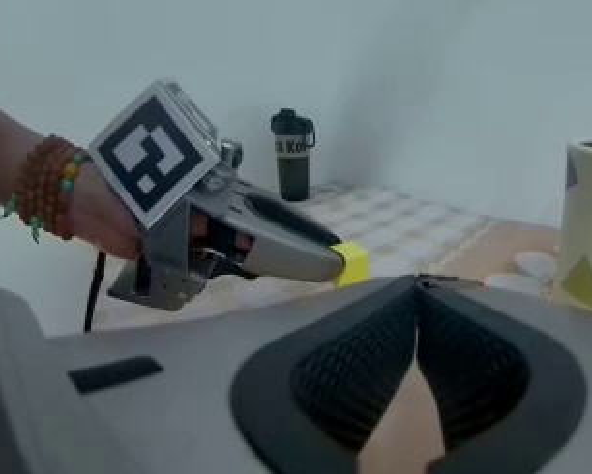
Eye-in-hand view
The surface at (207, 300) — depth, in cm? I'd estimate 37.7 cm.
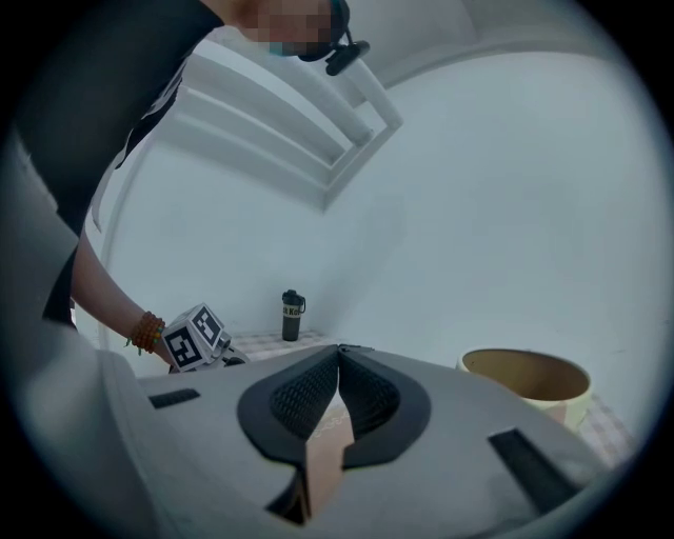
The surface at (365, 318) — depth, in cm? I'd estimate 61.4 cm.
